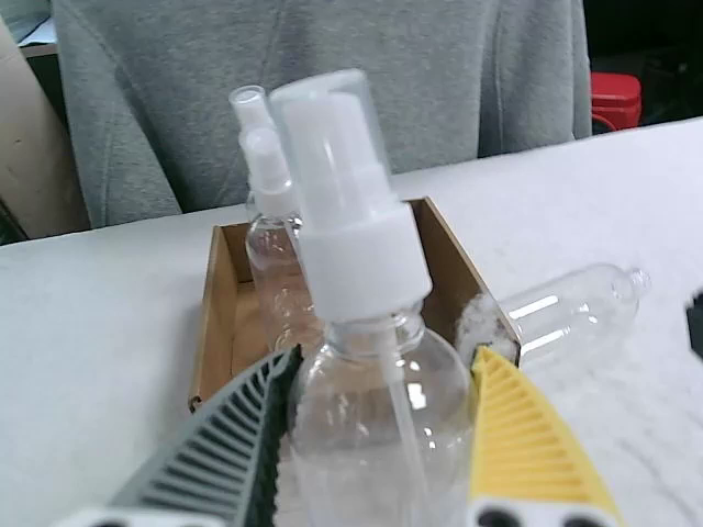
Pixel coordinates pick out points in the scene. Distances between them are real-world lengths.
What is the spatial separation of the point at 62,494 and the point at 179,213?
312mm

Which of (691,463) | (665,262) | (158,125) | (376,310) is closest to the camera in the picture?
(376,310)

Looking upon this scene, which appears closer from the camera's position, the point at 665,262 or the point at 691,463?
the point at 691,463

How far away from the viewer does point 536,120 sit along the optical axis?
1.707 feet

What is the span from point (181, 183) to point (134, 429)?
0.28 m

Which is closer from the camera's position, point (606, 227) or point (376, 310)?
point (376, 310)

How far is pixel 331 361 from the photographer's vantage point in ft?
0.35

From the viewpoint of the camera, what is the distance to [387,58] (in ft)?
1.47

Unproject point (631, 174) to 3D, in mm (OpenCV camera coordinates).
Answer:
(258, -85, 462)

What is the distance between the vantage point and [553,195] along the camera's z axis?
1.466 feet

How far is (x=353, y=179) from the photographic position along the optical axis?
3.63 inches

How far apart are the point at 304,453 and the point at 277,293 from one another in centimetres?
16.0

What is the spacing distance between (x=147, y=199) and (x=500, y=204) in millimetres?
337

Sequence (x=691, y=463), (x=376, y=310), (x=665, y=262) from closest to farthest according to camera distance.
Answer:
(x=376, y=310) < (x=691, y=463) < (x=665, y=262)

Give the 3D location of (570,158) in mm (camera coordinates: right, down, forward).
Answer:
(220, -108, 503)

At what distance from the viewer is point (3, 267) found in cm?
48.0

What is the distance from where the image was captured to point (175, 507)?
0.250 ft

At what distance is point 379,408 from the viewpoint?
102 mm

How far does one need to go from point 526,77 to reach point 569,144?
0.09m

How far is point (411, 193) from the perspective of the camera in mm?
488

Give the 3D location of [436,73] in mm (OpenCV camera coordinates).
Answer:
(79, -181, 467)

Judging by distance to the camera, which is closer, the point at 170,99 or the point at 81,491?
the point at 81,491

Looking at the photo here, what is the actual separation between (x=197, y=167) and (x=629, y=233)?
1.269ft
